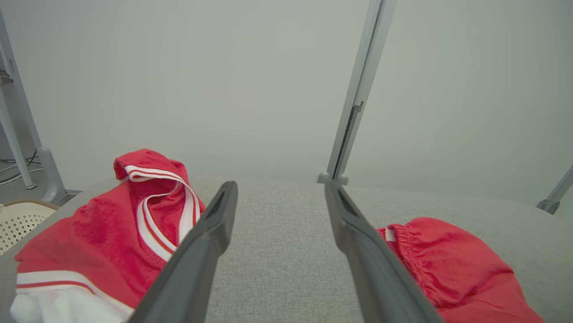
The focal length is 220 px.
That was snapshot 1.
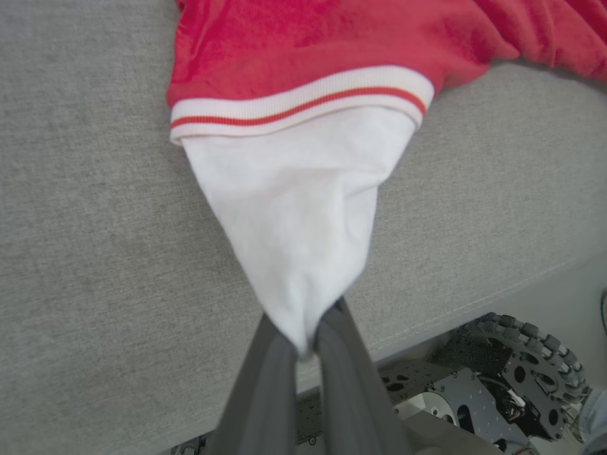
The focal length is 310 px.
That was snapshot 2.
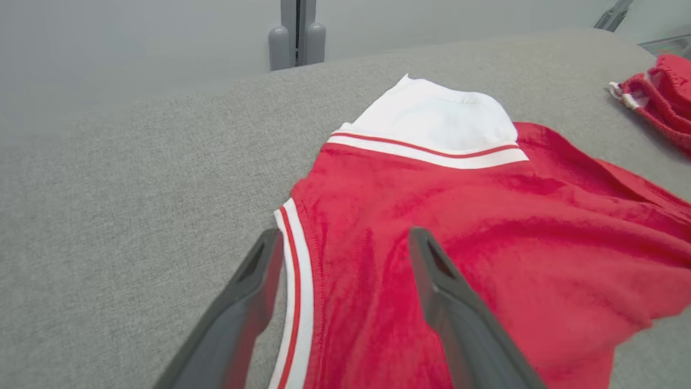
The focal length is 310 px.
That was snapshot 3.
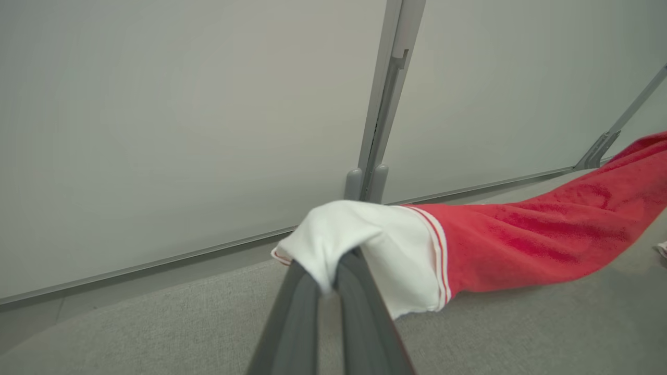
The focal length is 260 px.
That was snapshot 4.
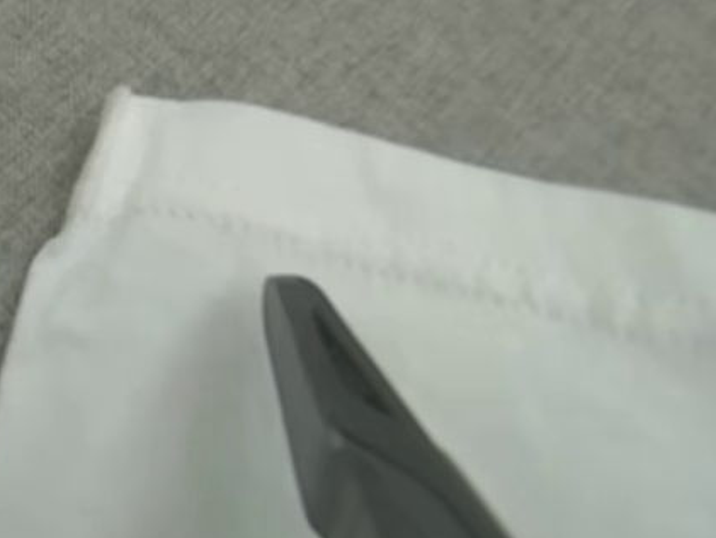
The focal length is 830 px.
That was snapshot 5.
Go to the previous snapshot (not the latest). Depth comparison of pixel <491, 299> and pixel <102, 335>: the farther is pixel <491, 299>.
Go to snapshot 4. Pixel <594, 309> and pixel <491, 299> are 13cm apart.
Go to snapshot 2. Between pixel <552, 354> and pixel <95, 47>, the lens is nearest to pixel <95, 47>.
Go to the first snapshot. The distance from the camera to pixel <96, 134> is 66cm.
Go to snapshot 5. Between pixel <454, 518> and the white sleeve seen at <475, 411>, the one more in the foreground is pixel <454, 518>.
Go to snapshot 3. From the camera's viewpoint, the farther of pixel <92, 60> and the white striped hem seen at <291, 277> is pixel <92, 60>.
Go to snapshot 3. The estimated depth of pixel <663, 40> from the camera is 113cm.
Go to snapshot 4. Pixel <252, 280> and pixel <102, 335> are 14cm apart.
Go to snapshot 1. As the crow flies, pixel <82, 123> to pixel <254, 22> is 59cm.
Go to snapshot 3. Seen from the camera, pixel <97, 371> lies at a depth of 15cm.
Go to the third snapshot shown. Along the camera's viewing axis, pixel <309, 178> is 22cm out.
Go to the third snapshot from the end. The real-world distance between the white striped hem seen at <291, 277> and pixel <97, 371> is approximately 10cm.
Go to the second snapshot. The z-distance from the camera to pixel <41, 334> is 12cm.
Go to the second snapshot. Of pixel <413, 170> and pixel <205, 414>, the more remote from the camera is pixel <413, 170>.
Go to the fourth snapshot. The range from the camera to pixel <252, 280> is 28cm.
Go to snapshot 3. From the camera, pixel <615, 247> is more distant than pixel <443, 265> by 12cm.
